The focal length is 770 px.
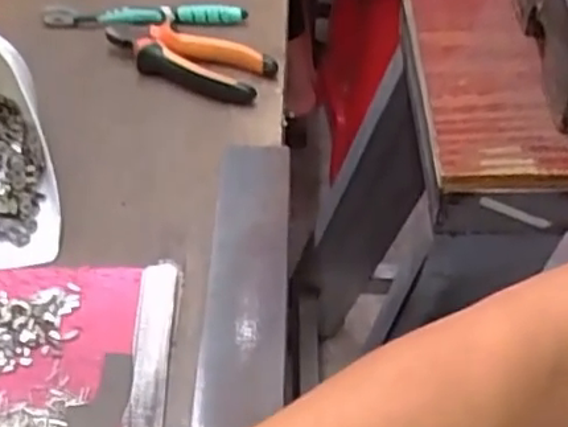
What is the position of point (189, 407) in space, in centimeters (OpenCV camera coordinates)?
(-5.3, 10.8, 42.4)

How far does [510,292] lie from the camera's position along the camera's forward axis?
38.2 cm

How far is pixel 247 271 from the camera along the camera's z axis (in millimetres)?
484

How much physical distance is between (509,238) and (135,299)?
332 mm

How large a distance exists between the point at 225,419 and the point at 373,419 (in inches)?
4.15

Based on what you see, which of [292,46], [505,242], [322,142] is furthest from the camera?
[322,142]

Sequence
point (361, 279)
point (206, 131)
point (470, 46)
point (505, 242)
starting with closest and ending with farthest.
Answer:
1. point (206, 131)
2. point (505, 242)
3. point (470, 46)
4. point (361, 279)

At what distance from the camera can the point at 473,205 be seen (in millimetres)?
627

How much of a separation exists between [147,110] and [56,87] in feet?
0.29

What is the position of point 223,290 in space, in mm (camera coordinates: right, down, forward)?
(-38, 47, 475)

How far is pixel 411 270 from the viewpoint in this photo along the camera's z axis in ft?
2.38

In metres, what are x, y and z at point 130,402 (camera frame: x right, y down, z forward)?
(-0.084, 0.103, 0.413)

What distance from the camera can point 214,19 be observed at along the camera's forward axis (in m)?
0.70

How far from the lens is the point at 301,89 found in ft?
4.86

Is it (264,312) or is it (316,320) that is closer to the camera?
(264,312)

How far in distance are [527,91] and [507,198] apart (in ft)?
0.35

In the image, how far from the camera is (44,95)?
631 millimetres

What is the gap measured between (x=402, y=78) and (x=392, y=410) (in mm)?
581

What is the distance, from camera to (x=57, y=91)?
0.64 meters

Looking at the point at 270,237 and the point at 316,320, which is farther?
the point at 316,320

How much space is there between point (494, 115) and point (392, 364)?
349mm

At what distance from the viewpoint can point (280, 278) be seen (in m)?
0.48
